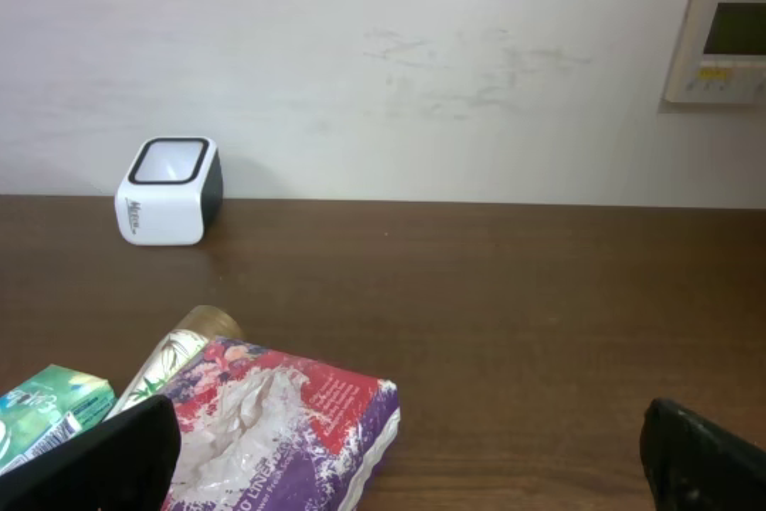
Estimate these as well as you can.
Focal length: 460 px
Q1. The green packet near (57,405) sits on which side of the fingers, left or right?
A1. Left

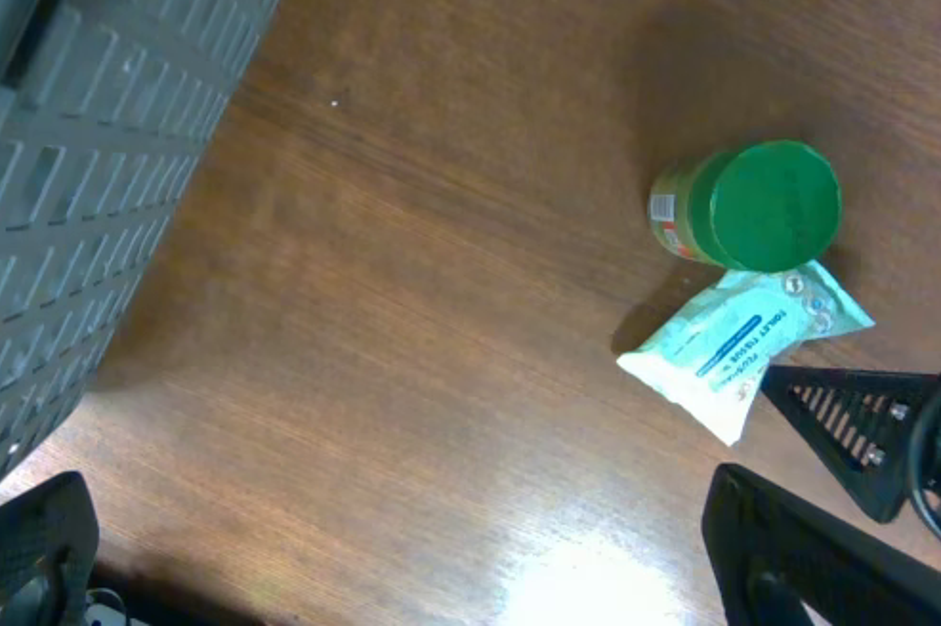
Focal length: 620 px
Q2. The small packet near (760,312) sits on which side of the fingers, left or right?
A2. Right

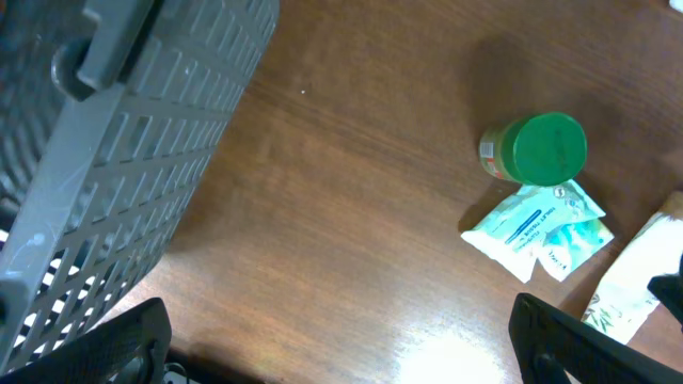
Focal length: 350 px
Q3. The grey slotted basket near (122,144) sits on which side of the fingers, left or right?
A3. Left

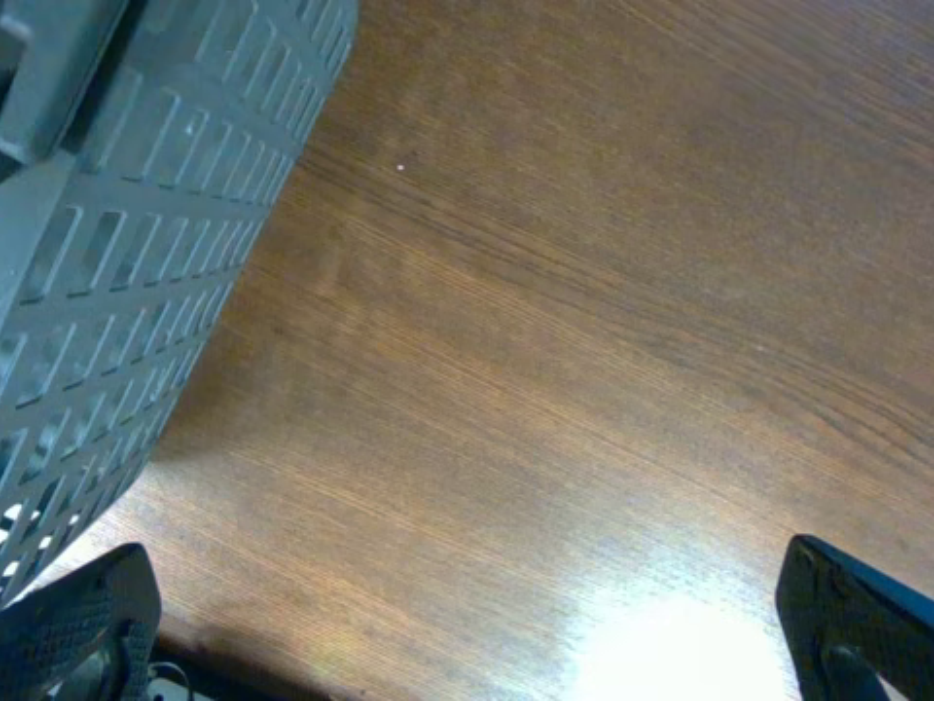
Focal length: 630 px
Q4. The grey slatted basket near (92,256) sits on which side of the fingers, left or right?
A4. Left

